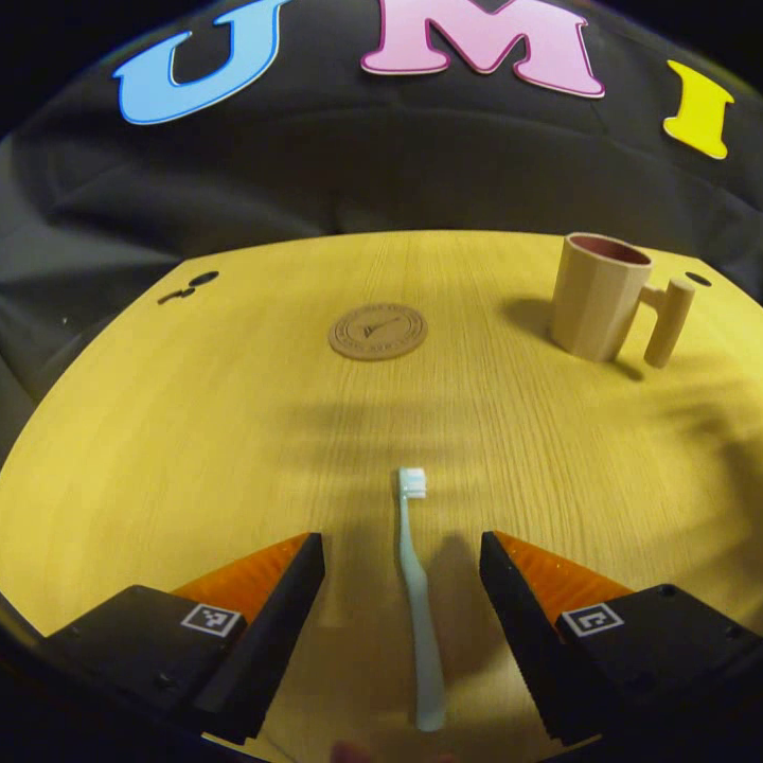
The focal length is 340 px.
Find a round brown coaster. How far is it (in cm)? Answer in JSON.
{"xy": [379, 333], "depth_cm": 31.5}
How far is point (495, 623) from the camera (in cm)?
13.0
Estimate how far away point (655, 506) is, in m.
0.169
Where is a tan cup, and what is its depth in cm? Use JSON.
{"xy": [600, 297], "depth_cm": 22.7}
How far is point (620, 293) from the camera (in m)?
0.215
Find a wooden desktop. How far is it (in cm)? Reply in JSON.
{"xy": [234, 424], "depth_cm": 23.6}
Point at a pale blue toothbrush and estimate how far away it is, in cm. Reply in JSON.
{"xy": [415, 593], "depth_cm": 14.3}
